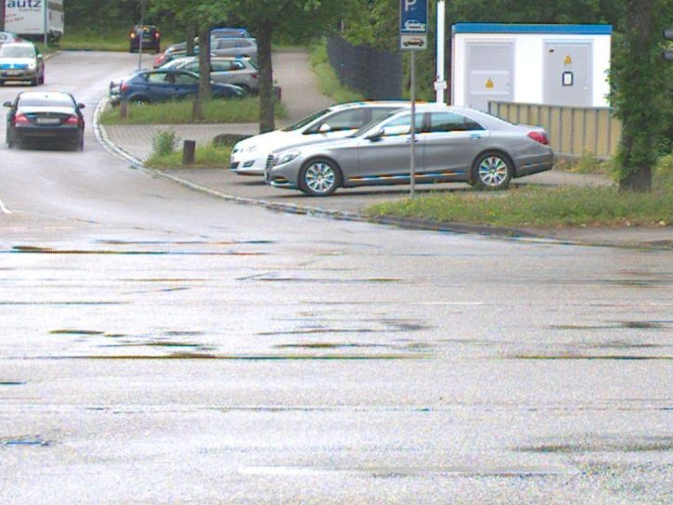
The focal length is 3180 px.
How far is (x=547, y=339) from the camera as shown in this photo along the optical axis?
2232 cm

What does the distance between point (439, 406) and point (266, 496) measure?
3.66 meters

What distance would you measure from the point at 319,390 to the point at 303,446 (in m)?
2.66

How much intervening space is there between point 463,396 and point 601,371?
2.03 metres

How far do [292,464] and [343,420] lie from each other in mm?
1876

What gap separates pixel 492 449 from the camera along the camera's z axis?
14792 mm

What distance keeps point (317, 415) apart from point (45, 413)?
1.42 meters

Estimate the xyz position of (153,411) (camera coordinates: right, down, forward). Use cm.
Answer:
(-95, 82, 1659)

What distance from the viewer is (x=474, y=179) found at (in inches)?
1875

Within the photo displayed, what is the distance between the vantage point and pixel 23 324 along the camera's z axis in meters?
23.0

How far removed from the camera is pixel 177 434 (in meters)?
15.4

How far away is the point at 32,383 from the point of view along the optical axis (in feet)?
60.7

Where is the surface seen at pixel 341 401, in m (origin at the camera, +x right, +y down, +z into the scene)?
(0.03, 0.80, 17.19)

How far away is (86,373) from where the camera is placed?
1905 cm

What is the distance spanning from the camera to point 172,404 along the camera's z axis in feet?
56.5

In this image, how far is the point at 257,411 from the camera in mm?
16717

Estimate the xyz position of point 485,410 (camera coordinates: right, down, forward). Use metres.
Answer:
(0.79, 0.83, 16.90)

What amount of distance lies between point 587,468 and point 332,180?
41.3 metres
